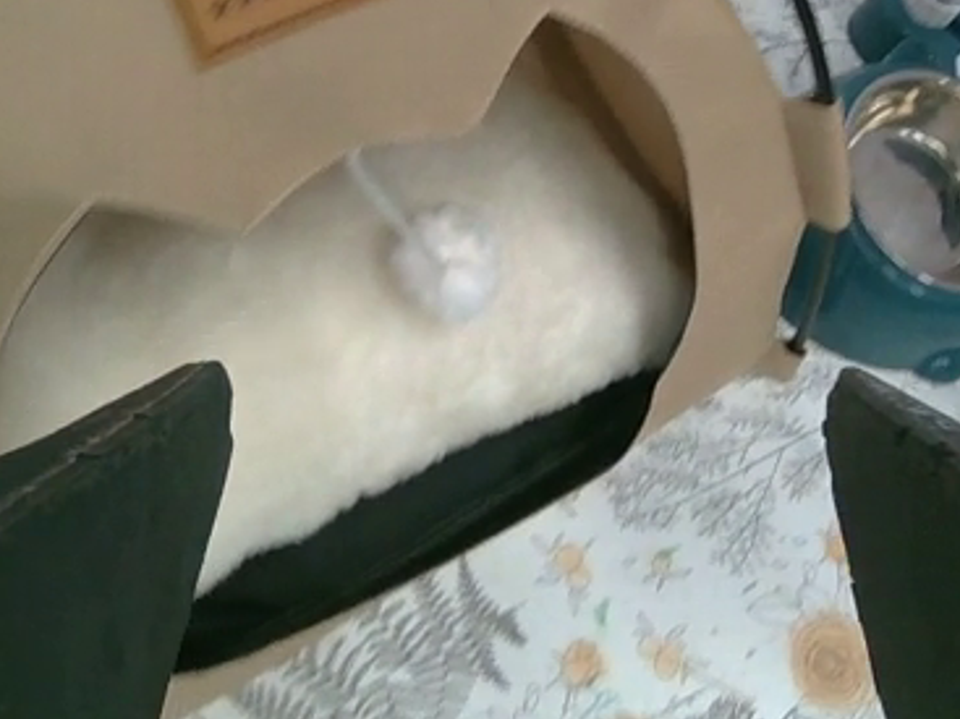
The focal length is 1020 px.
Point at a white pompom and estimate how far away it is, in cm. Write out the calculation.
Position in the image: (445, 262)
Opposite edges: (421, 307), (478, 216)
Apparent span = sqrt((478 - 421)^2 + (307 - 216)^2) = 107 px
Actual span: about 3.6 cm
Depth = focal length * actual span / apparent span = 1020 * 3.6 / 107 = 34.3 cm
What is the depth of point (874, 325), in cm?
50.2
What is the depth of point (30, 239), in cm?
21.2
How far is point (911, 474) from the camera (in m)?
0.114
